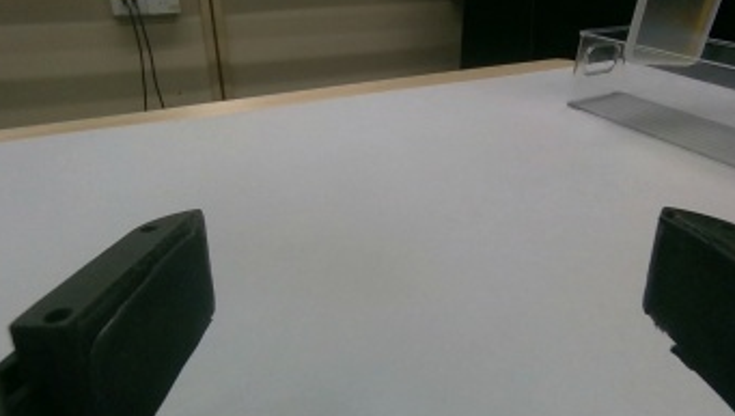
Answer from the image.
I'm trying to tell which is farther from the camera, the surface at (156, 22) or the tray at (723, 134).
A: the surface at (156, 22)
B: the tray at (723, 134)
A

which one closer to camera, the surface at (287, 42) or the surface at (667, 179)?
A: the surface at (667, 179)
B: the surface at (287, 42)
A

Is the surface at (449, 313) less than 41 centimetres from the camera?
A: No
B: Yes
B

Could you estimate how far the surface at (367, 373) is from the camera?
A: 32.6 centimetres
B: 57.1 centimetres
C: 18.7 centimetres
C

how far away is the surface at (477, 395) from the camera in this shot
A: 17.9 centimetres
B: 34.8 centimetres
A

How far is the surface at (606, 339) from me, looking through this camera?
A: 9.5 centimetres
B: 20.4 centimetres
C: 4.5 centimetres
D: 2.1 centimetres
B

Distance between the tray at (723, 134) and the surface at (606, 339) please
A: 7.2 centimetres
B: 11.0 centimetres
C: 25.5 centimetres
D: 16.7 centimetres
C

